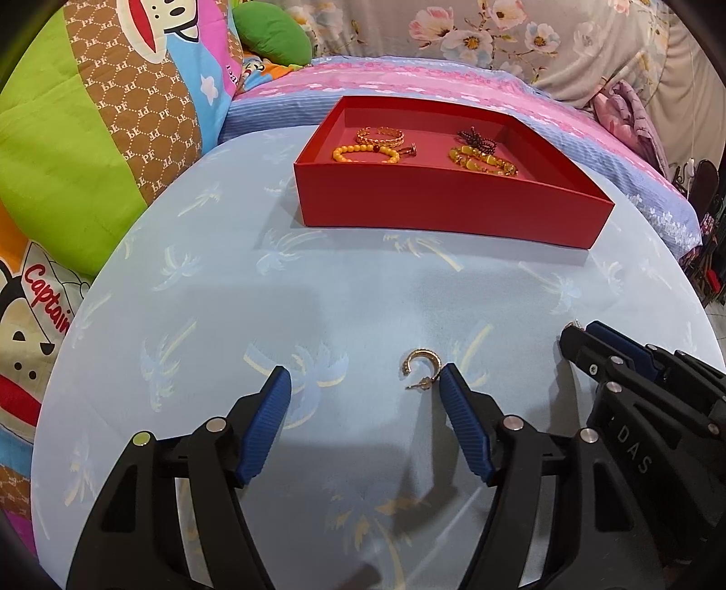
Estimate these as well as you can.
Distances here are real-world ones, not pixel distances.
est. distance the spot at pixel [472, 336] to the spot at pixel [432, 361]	0.03 meters
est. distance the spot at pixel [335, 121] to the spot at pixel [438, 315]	0.24 meters
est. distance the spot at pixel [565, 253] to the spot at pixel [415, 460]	0.19 meters
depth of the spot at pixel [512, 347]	0.13 meters
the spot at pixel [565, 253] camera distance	0.18 meters
